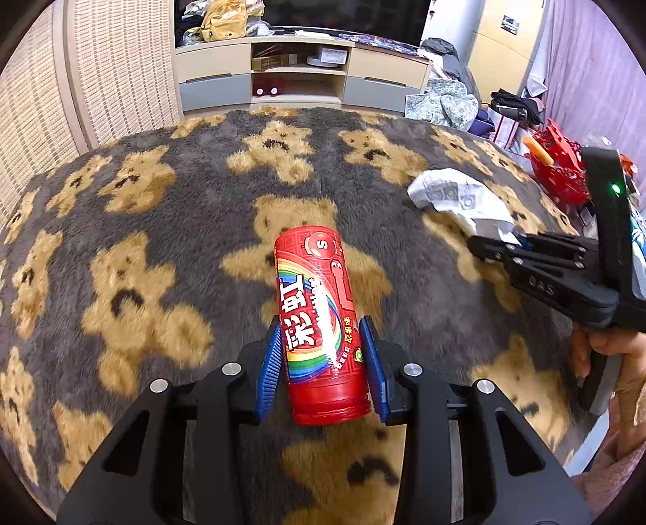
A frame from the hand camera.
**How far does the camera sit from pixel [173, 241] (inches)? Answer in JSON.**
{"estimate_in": 6.7}

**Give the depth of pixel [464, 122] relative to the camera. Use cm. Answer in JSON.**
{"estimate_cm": 107.4}

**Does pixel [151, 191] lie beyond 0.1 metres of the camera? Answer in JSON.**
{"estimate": true}

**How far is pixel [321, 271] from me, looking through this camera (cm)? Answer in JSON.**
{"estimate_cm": 10.9}

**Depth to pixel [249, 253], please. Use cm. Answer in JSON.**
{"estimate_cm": 17.3}

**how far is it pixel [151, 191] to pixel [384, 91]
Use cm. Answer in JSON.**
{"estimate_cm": 140.3}

